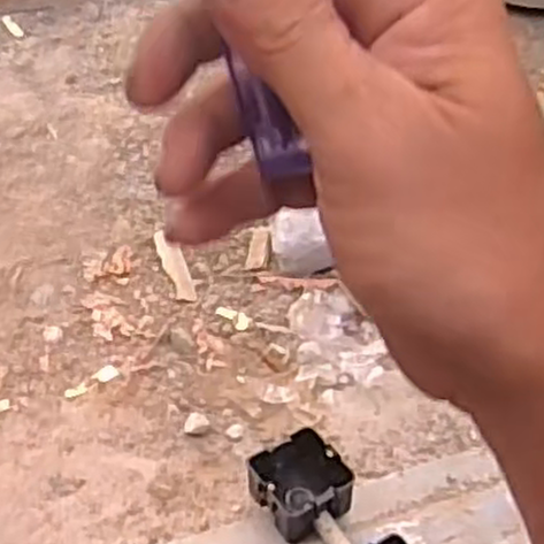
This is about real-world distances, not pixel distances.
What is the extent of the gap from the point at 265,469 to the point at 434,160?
22.94 inches

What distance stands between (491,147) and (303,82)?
0.042m

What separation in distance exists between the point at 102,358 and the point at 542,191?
797 millimetres

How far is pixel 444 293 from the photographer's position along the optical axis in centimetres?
19.1

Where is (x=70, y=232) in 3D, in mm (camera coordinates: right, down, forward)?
(-251, -49, 1088)

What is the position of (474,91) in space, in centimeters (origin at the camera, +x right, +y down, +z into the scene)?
(4.2, -3.8, 19.2)

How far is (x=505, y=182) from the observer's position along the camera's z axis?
189 millimetres

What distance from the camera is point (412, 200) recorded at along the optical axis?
18.7 cm

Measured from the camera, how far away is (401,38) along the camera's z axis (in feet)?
0.662

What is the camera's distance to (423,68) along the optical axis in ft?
0.643

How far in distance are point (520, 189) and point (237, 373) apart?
77.1 cm

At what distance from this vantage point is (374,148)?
7.37 inches

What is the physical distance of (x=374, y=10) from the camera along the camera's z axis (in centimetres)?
20.7

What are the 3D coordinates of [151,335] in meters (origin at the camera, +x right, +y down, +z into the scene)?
(-0.134, 0.070, 0.973)

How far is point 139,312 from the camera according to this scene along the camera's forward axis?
0.999 m

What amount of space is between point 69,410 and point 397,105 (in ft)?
2.476

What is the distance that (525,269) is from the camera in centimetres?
19.0
